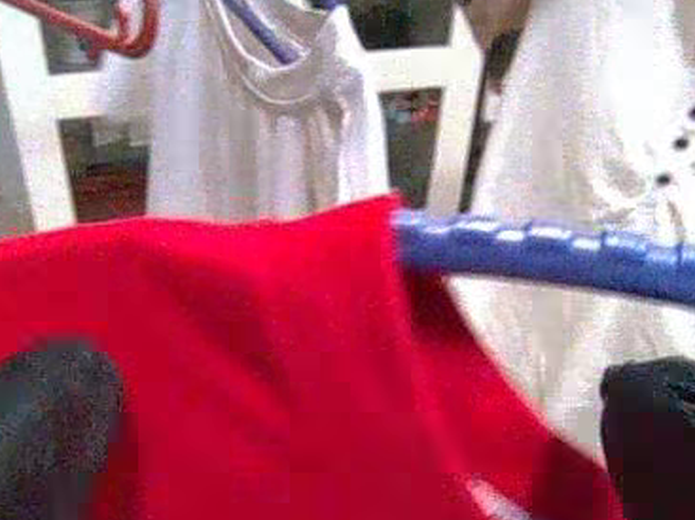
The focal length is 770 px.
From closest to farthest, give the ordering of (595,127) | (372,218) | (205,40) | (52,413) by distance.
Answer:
(52,413) → (372,218) → (205,40) → (595,127)

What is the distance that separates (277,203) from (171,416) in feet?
1.310

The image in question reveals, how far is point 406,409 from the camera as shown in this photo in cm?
10.3

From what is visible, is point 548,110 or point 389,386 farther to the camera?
point 548,110

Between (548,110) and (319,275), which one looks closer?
(319,275)

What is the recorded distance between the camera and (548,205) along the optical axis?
0.692 metres

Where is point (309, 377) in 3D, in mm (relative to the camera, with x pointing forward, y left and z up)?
(104, 5, -16)

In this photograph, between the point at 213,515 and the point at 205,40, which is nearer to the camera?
the point at 213,515

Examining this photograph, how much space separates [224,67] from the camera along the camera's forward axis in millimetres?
487

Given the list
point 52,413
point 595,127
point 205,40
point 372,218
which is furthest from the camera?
point 595,127

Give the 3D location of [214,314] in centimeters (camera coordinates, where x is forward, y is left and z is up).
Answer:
(10.5, 1.8, -0.8)

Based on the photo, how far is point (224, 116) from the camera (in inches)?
19.90

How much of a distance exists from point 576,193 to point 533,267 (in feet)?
1.975

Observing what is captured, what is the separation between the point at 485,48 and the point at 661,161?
0.171 metres

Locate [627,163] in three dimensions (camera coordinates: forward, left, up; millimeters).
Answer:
(650, -230, 78)

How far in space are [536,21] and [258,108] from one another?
270 millimetres

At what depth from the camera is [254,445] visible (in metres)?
0.108

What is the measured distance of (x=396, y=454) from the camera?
0.104 m

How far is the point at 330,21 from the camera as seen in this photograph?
425 mm

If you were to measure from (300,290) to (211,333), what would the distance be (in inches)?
0.57

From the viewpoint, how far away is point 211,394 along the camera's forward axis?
0.353 feet

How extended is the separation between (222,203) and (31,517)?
479mm

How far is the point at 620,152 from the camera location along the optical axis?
2.128 feet
